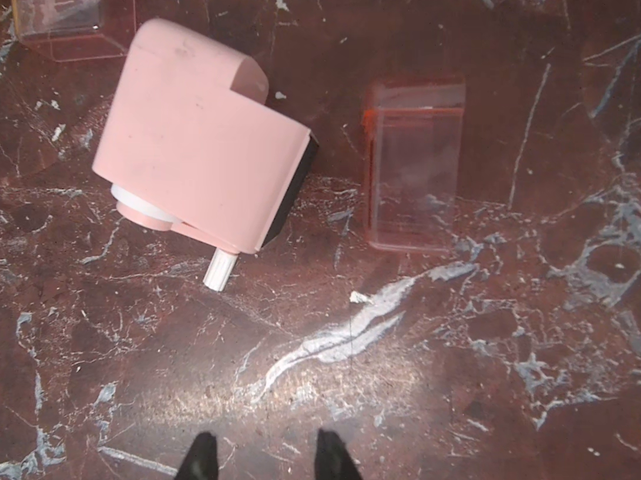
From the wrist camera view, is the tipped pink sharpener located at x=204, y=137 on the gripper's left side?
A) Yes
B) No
A
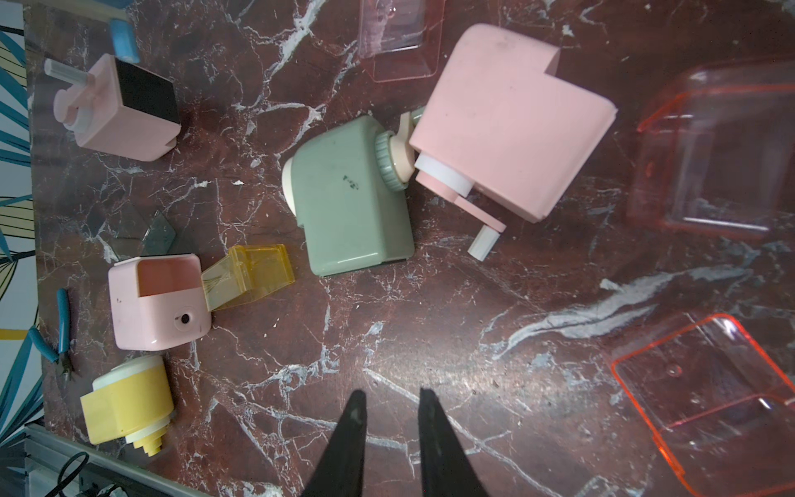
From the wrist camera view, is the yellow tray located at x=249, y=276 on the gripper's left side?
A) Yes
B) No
A
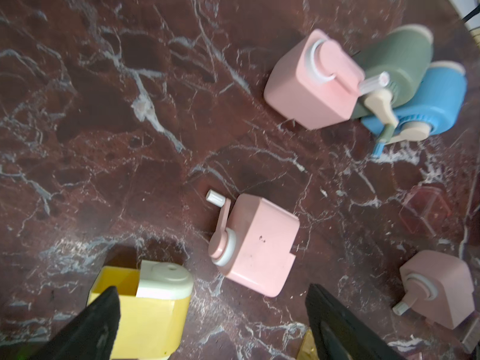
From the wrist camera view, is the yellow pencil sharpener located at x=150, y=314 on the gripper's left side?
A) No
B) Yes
B
